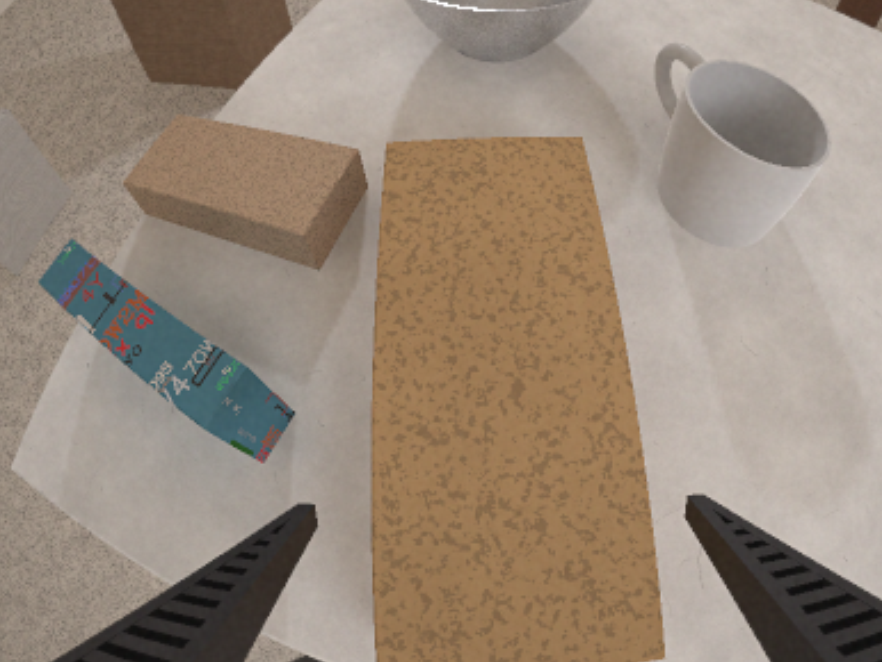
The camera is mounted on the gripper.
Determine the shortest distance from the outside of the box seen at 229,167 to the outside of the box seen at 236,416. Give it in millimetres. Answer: 48
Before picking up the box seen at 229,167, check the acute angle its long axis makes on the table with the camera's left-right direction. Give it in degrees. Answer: 21
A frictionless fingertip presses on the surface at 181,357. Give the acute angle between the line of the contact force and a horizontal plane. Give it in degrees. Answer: 90
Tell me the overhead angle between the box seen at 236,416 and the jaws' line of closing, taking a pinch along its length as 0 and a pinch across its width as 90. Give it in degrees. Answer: 28
